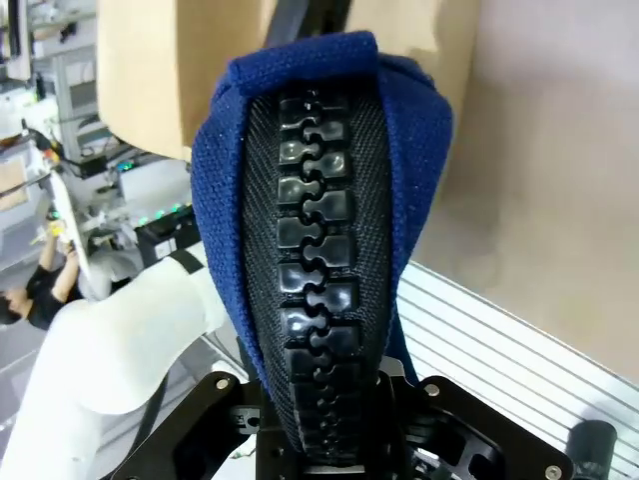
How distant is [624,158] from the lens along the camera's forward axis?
148 mm

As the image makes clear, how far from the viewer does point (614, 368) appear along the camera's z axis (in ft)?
0.634

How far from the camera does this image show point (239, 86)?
6.5 cm

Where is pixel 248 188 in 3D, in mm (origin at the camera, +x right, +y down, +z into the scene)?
(-13, -11, 66)

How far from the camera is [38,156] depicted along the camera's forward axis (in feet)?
6.319

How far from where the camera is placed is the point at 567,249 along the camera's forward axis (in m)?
0.193

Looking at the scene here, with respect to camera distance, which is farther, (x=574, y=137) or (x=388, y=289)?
(x=574, y=137)

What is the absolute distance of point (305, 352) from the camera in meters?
0.066

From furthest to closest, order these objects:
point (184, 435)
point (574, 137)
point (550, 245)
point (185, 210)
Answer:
point (185, 210), point (550, 245), point (574, 137), point (184, 435)

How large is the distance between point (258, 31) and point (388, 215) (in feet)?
0.845

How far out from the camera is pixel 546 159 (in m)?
0.182

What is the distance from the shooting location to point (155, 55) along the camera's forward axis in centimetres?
23.5

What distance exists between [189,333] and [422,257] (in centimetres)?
29.0

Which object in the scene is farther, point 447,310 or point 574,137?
point 447,310

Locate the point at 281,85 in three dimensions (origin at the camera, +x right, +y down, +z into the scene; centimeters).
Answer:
(-0.7, -3.1, 6.5)

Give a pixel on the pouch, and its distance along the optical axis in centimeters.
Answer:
(319, 200), 6.2 centimeters

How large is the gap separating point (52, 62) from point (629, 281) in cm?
203.9

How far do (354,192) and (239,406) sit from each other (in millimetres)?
75
